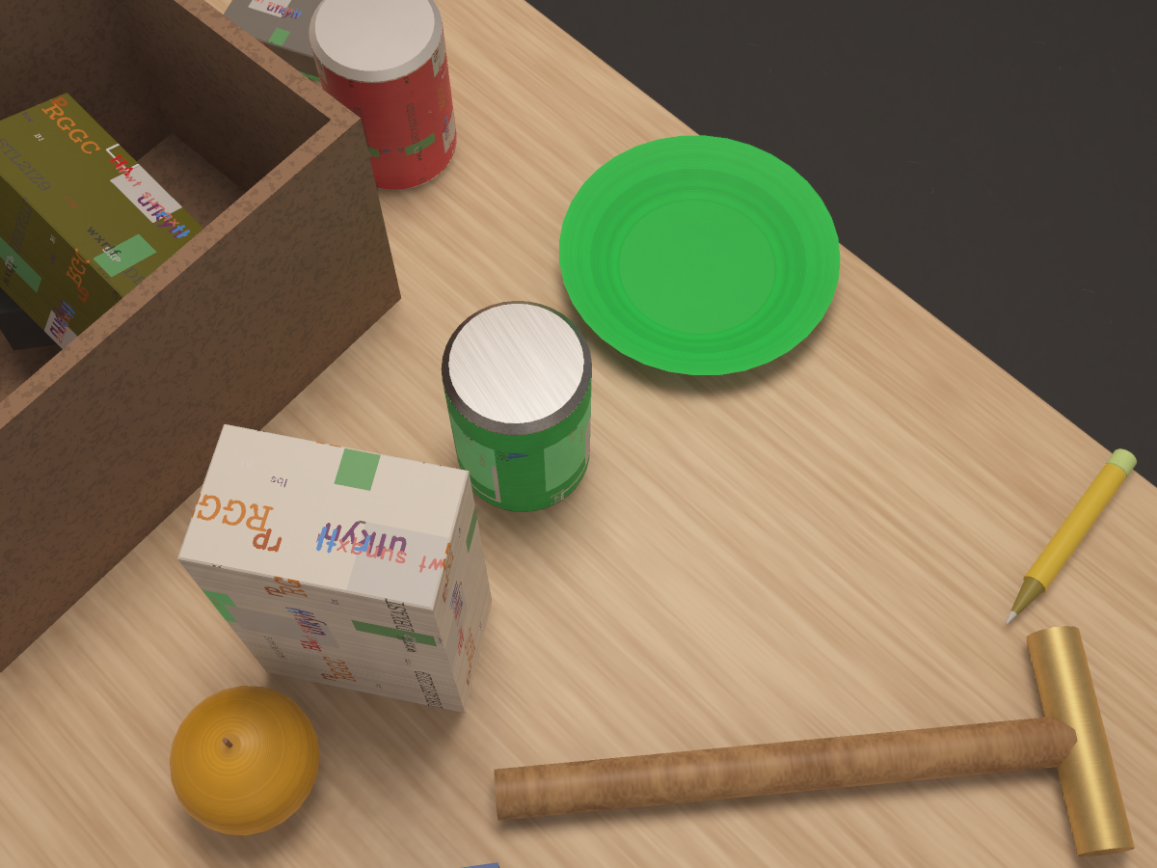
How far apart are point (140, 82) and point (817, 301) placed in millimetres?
417

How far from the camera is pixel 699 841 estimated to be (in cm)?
68.1

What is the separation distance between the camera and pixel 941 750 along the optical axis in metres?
0.674

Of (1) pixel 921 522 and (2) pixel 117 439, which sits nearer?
(2) pixel 117 439

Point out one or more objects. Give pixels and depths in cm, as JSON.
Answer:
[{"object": "box", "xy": [77, 218], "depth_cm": 66.6}]

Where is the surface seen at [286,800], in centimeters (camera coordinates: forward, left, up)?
(64.4, 13.7, -17.3)

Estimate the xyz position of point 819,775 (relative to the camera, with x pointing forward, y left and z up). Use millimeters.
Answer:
(671, -118, -168)

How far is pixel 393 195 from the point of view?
84.1 cm

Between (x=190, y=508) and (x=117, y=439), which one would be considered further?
(x=190, y=508)

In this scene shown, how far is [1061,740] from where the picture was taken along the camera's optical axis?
67.7 cm

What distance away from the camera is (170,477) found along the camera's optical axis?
72.7 centimetres

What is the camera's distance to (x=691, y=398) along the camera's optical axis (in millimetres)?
783

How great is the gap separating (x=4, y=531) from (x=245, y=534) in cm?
15.4

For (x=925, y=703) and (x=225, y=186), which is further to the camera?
(x=225, y=186)

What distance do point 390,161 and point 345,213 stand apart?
121mm

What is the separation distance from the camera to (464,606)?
631mm

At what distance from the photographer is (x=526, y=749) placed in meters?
0.699

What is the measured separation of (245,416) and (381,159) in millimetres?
176
